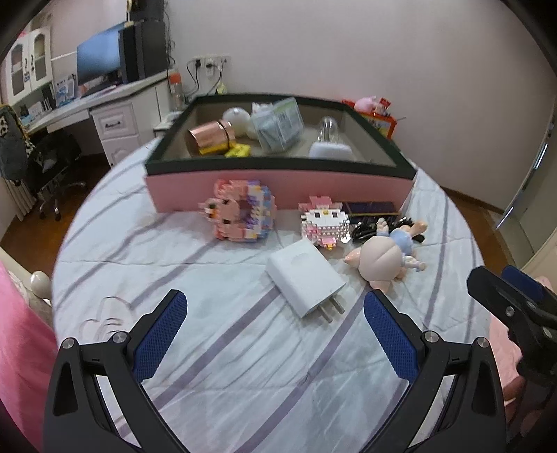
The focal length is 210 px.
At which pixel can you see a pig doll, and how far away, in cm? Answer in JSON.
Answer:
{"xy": [383, 258], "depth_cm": 14.6}

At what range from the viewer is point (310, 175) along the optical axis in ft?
0.607

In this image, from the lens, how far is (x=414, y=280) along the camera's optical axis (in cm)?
16.6

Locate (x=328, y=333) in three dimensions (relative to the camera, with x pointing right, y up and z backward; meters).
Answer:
(0.039, -0.072, -0.134)

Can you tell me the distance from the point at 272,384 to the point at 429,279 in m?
0.172

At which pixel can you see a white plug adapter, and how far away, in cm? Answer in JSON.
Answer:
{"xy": [306, 279], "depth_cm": 14.3}

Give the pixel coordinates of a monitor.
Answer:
[100, 60]

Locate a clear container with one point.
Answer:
(278, 123)

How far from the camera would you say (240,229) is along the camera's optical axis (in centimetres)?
17.4

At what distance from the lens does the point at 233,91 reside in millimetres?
1151

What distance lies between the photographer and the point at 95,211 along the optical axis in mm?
186

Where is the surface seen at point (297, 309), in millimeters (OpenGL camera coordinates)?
(16, -55, -140)

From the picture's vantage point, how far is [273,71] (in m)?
1.051

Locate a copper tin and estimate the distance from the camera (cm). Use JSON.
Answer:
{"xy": [209, 138], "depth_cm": 23.0}

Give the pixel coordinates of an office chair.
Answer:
[52,164]

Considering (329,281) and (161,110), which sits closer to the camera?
(329,281)

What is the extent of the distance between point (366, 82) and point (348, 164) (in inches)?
52.64

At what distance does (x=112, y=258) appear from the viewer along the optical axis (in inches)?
6.02

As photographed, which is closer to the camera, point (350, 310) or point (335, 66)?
point (350, 310)

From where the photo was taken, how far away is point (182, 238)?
7.01 inches

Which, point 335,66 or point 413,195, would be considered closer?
point 413,195

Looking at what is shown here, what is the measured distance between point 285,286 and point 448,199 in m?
0.319

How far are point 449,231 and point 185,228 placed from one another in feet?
1.034
